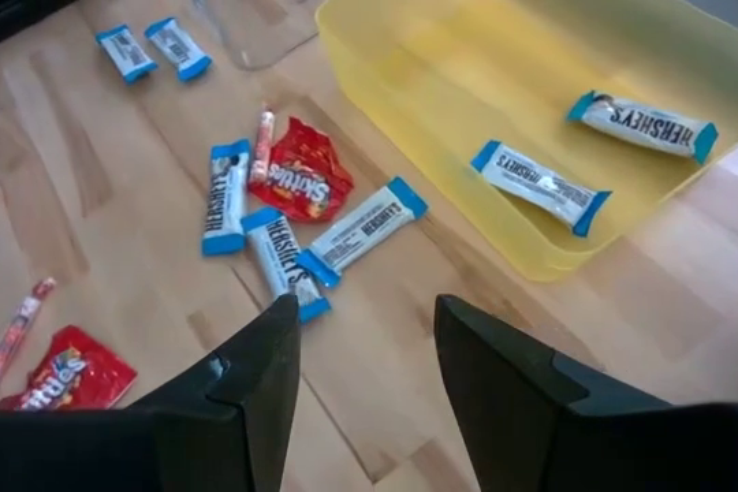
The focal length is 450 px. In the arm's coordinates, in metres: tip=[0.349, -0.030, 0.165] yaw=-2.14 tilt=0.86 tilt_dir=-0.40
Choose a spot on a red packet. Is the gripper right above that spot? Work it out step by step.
Red packet: pixel (306, 186)
Where the gripper would land: (410, 409)
Error right in the image ~ -0.063 m
Error up in the image ~ 0.153 m
Image right, in the arm's axes = (cos(yaw), sin(yaw)) = (cos(-2.14), sin(-2.14)) = (-0.539, -0.842)
Image up, in the arm's axes = (-sin(yaw), cos(yaw)) = (0.842, -0.539)
Move = error right * image right + error up * image up = -0.063 * (-0.539, -0.842) + 0.153 * (0.842, -0.539) = (0.163, -0.029) m
Goal = tip + move = (0.349, -0.030) + (0.163, -0.029) = (0.512, -0.059) m
Length of the move = sqrt(0.163**2 + (-0.029)**2) = 0.166 m
Lined up (within 0.02 m)? 0.166 >= 0.02, so no
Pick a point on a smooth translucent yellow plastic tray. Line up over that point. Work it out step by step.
Smooth translucent yellow plastic tray: pixel (465, 73)
Where the gripper would land: (410, 409)
Error right in the image ~ 0.064 m
Error up in the image ~ 0.257 m
Image right, in the arm's axes = (cos(yaw), sin(yaw)) = (cos(-2.14), sin(-2.14)) = (-0.539, -0.842)
Image up, in the arm's axes = (-sin(yaw), cos(yaw)) = (0.842, -0.539)
Move = error right * image right + error up * image up = 0.064 * (-0.539, -0.842) + 0.257 * (0.842, -0.539) = (0.182, -0.192) m
Goal = tip + move = (0.349, -0.030) + (0.182, -0.192) = (0.531, -0.222) m
Length of the move = sqrt(0.182**2 + (-0.192)**2) = 0.265 m
Already lined up (within 0.02 m)? 0.265 >= 0.02, so no
